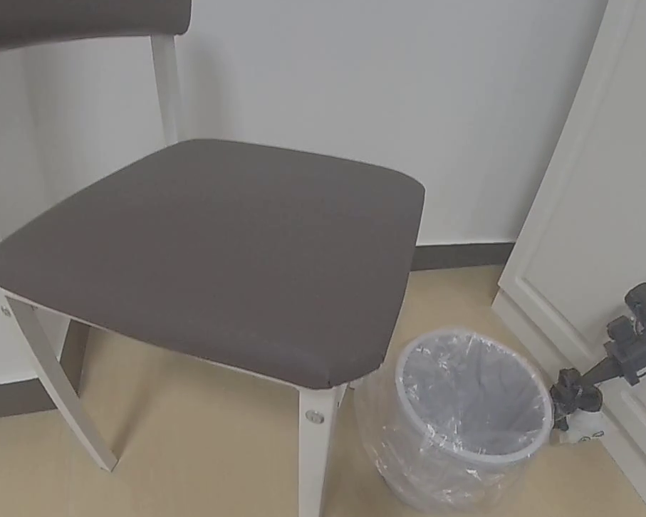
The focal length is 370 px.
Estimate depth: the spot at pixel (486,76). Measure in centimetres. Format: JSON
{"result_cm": 84.0}
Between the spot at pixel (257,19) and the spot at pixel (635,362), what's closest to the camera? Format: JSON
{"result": "spot at pixel (635,362)"}
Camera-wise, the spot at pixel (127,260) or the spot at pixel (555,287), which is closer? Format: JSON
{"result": "spot at pixel (127,260)"}
